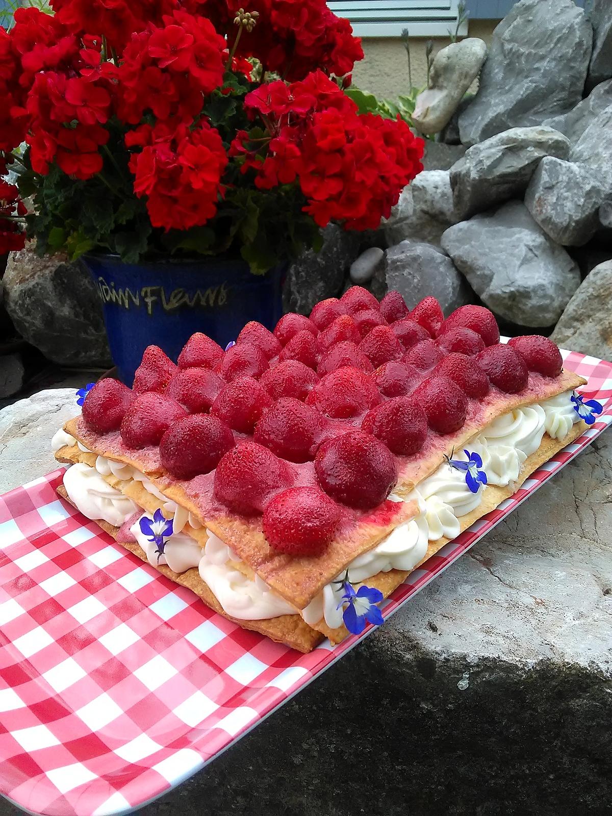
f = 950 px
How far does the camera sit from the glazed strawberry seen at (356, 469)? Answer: 45 centimetres
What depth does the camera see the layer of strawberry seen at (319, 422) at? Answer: 49 centimetres
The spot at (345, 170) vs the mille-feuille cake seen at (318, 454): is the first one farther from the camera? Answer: yes
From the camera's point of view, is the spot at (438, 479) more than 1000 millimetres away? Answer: no
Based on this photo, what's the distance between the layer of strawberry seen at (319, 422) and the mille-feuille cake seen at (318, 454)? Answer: 3 centimetres
